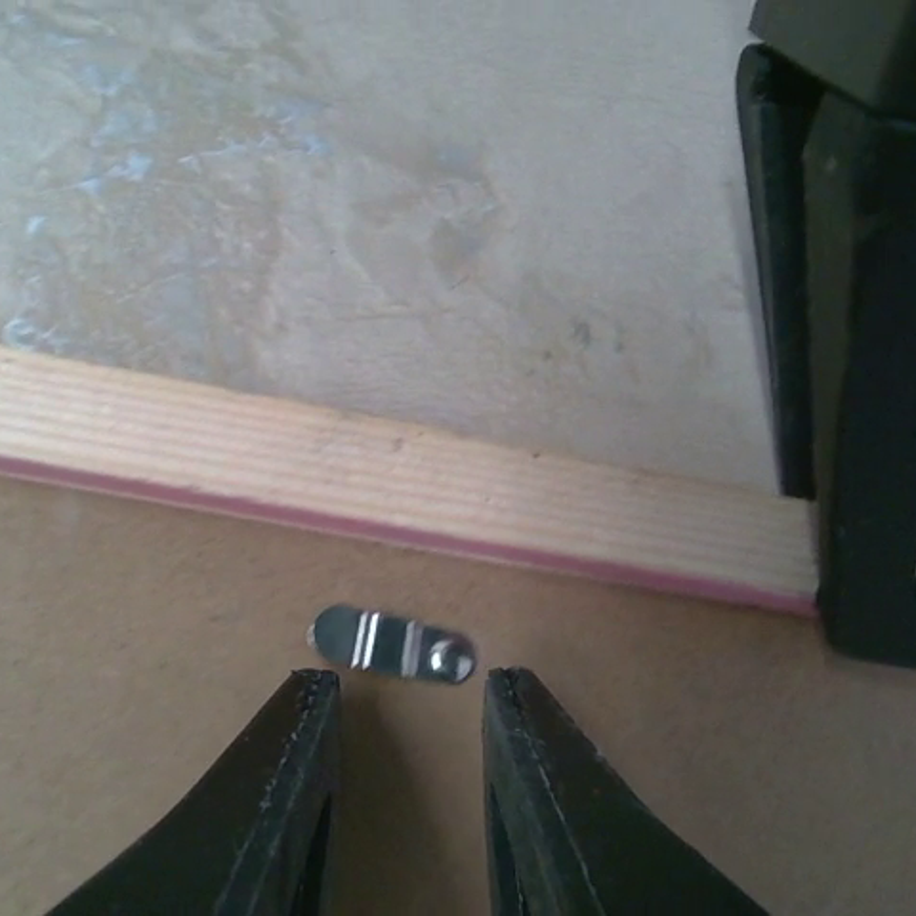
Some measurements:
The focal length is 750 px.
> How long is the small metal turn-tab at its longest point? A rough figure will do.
1 in
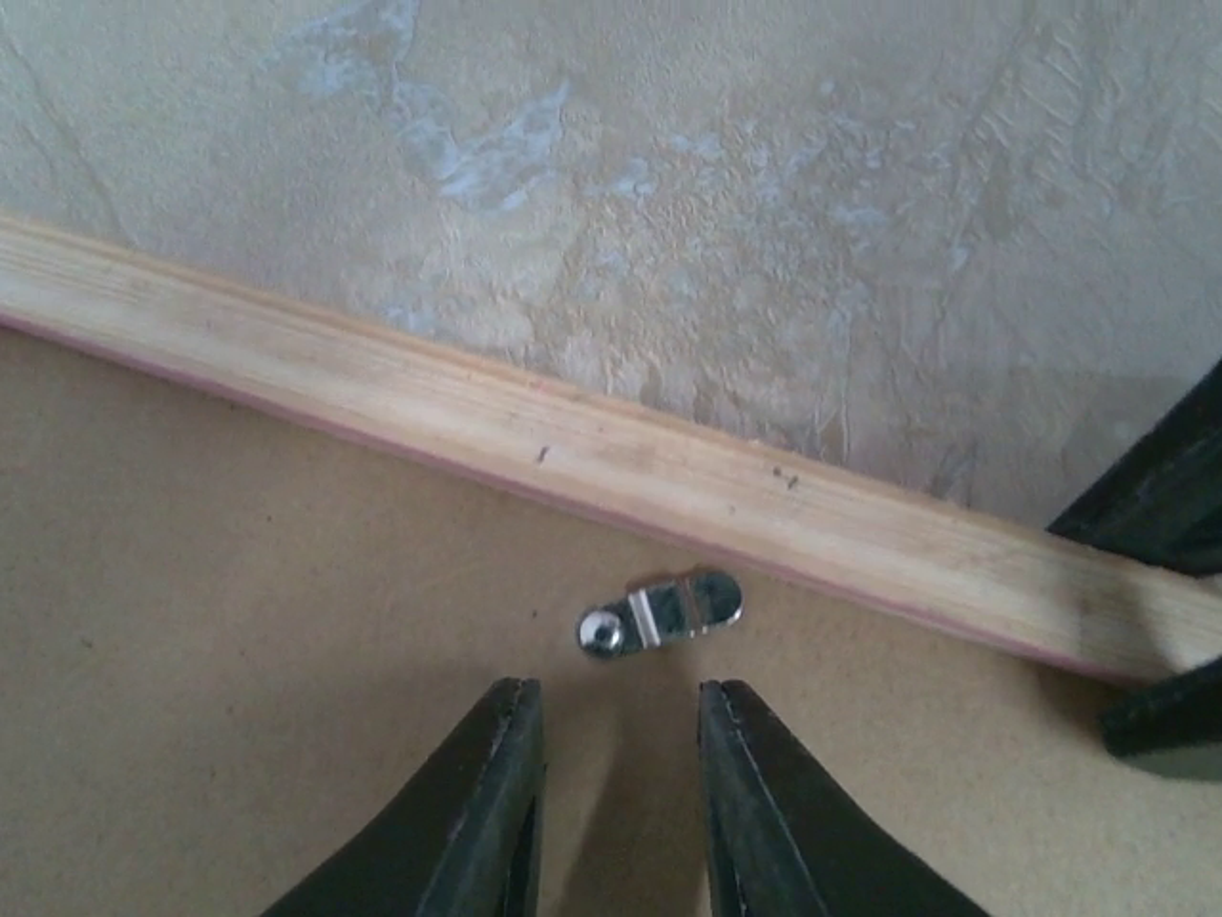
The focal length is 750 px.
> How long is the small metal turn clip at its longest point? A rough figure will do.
1 in
